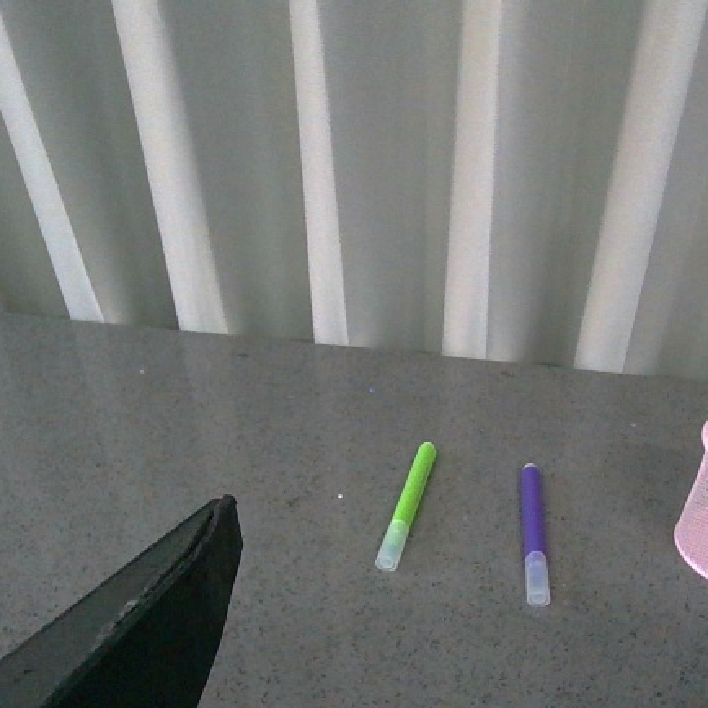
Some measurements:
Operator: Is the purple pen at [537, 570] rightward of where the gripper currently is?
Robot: yes
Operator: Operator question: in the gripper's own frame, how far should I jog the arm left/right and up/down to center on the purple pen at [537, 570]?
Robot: right 61 mm / down 259 mm
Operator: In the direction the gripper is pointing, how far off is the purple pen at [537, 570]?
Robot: 243 mm
